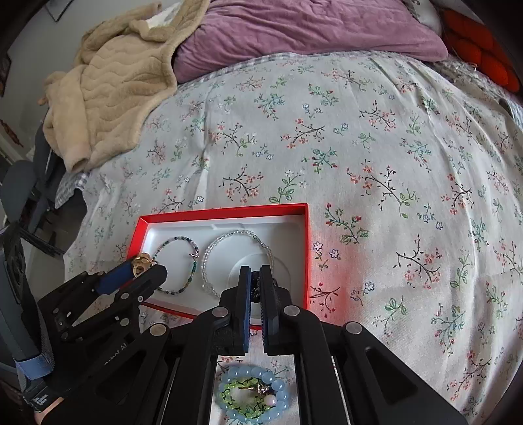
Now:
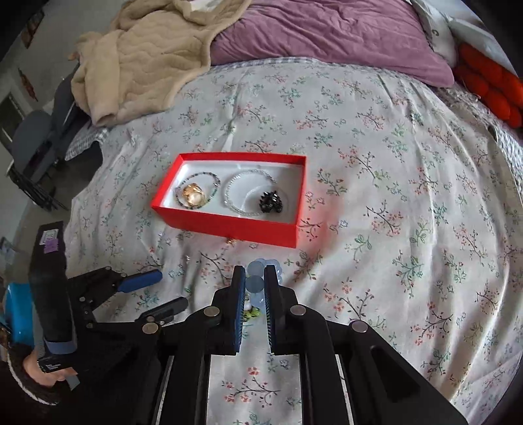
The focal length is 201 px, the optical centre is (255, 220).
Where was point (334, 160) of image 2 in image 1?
[344, 187]
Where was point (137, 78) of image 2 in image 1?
[103, 115]
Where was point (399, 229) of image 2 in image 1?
[439, 274]
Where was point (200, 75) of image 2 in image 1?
[165, 98]
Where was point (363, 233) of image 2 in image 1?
[395, 295]
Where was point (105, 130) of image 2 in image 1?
[83, 175]
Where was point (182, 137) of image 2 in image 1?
[151, 182]
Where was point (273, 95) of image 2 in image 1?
[249, 107]
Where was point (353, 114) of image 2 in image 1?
[355, 113]
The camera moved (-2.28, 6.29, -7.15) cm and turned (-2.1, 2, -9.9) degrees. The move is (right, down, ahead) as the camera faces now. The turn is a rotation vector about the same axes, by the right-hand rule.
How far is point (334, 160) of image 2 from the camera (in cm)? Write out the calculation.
In image 1: (344, 187)
Lens distortion: too large to triangulate
Estimated depth ≈ 27.2 cm
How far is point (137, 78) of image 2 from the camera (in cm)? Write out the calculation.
In image 1: (103, 115)
Lens distortion: too large to triangulate
Estimated depth ≈ 48.5 cm
